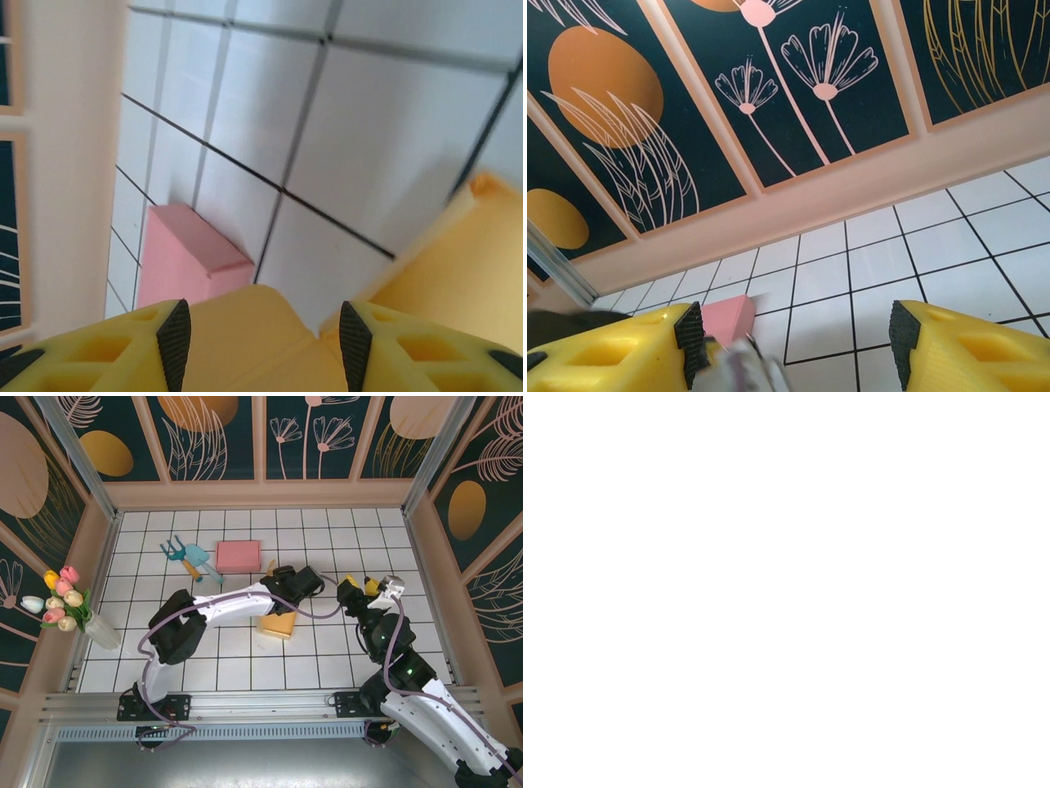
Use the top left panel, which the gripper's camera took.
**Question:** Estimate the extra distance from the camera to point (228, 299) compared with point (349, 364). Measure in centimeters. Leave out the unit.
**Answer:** 7.1

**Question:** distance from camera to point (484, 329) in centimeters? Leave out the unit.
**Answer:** 14.6

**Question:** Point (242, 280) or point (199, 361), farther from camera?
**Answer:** point (242, 280)

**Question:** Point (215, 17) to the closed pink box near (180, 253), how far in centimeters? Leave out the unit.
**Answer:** 19.6

